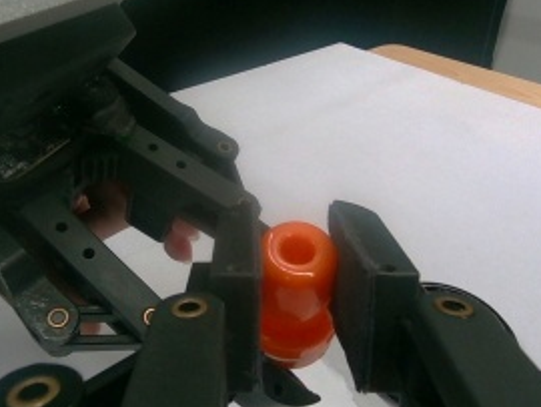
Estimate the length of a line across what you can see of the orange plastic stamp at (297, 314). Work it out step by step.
True size ≈ 3.3 cm
Edges: (296, 368), (300, 223)
Apparent size = √((300 − 296)² + (368 − 223)²) = 145 px
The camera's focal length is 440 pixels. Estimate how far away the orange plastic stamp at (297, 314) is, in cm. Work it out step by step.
Depth = focal length × true size ÷ apparent size = 440 × 3.3 ÷ 145 = 10.0 cm
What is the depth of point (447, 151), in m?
0.35
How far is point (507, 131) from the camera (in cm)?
36.7
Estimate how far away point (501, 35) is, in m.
1.50
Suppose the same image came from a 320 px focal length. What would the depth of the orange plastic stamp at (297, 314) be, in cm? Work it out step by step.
Depth = focal length × true size ÷ apparent size = 320 × 3.3 ÷ 145 = 7.3 cm
